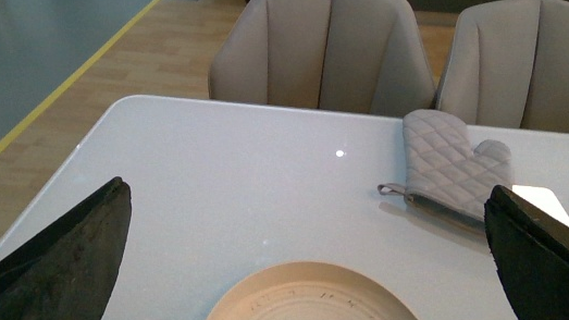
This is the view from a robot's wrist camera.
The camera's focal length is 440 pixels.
<question>What two moves in the plane perpendicular to the gripper's axis would put the TCP in line with the plate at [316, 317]?
1: right 4.2 cm and down 33.8 cm
2: left 4.2 cm and up 33.8 cm
3: left 4.2 cm and down 33.8 cm
4: right 4.2 cm and up 33.8 cm</question>
<answer>1: right 4.2 cm and down 33.8 cm</answer>
<question>After a 30 cm push forward along its pointing axis, is the end effector still shy of the plate?
1: Yes
2: No</question>
<answer>2: No</answer>
